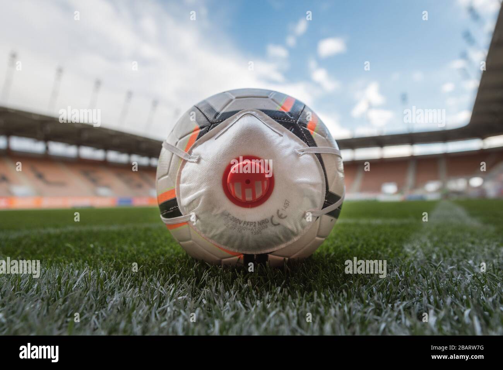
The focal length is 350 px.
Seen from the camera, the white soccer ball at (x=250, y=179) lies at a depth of 14.1 inches.
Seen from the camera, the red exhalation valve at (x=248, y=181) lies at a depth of 14.1 inches.
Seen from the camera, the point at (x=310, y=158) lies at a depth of 15.3 inches.
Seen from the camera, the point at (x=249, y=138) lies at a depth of 14.6 inches.
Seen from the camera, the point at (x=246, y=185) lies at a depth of 14.1 inches.
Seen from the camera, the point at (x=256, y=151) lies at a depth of 14.5 inches.
